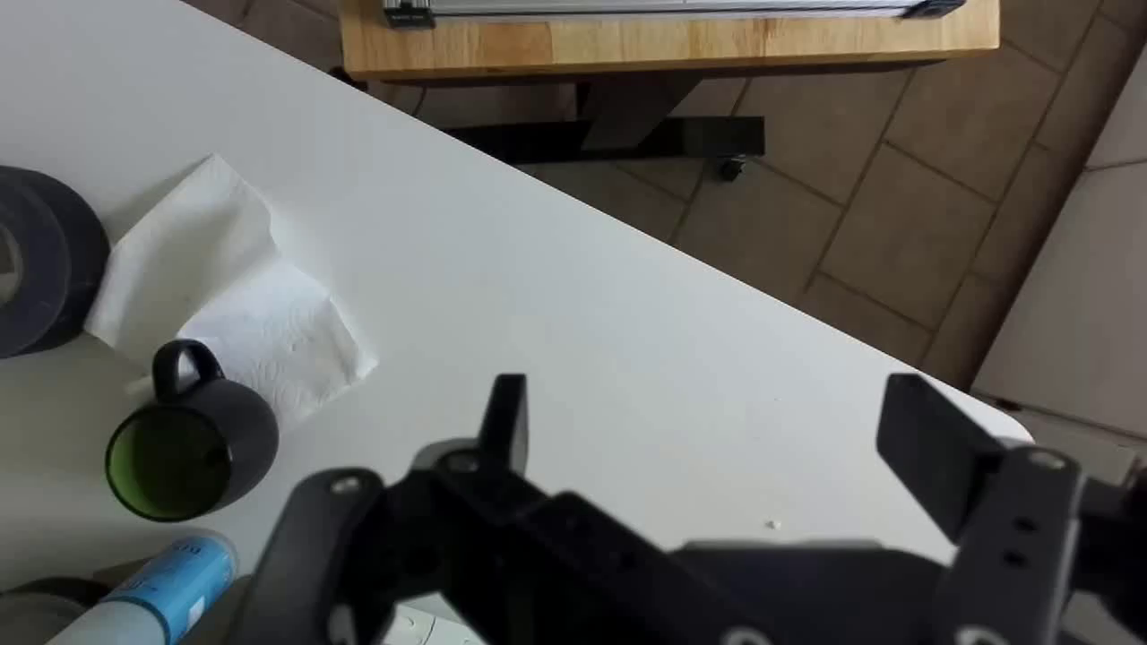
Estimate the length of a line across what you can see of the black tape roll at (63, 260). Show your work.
Real span ≈ 13.9 cm
Edge pixels: (55, 178), (55, 347)
Span in the image = 347 - 178 = 169 px
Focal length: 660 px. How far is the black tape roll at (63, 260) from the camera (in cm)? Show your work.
Depth = focal length * real span / span in the image = 660 * 13.9 / 169 = 54.3 cm
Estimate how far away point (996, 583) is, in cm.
7.8
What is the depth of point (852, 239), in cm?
145.1
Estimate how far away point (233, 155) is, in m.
0.569
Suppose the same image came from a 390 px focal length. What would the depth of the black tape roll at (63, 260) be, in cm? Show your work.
Depth = focal length * real span / span in the image = 390 * 13.9 / 169 = 32.1 cm
